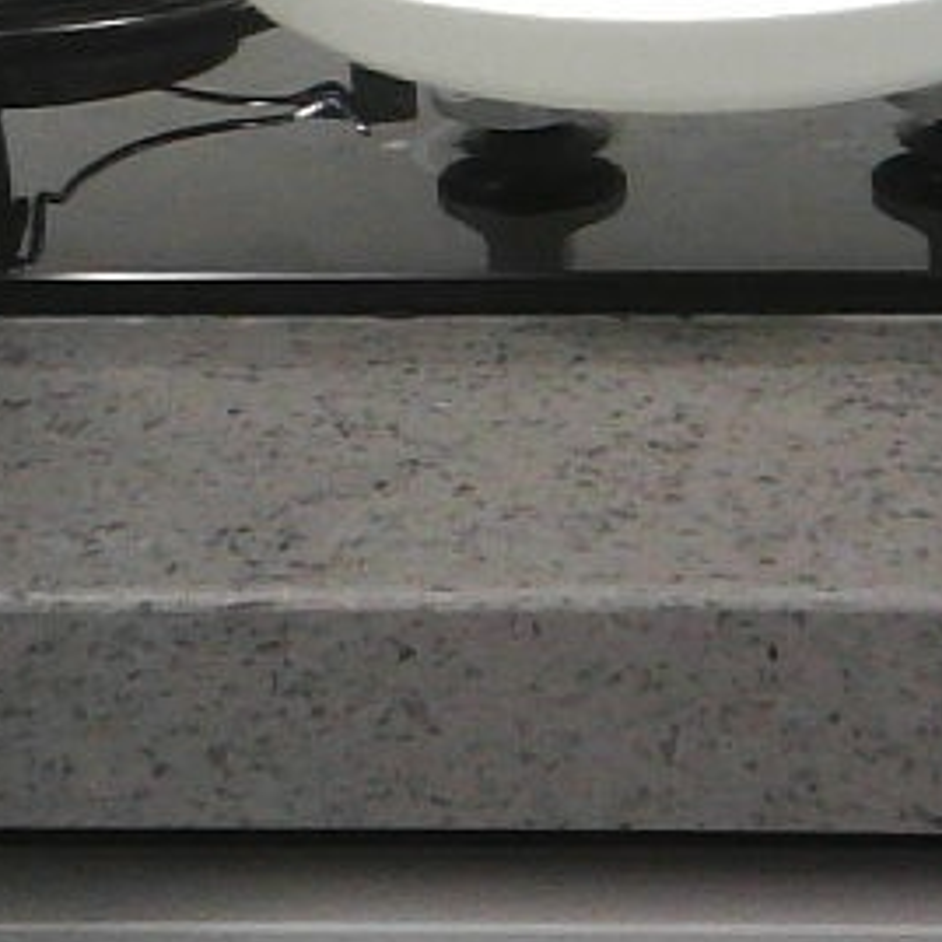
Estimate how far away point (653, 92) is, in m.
0.236
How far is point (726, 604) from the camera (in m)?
0.232
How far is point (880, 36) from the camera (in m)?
0.233
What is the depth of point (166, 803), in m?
0.245
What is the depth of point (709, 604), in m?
0.232
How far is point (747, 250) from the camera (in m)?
0.865
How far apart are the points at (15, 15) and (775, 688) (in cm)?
31.6
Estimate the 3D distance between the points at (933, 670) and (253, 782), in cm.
9.7
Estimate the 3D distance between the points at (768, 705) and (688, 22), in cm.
9.3
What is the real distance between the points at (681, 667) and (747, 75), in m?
0.081
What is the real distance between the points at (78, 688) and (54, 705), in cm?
0.5
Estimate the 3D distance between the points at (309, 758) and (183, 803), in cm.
2.1
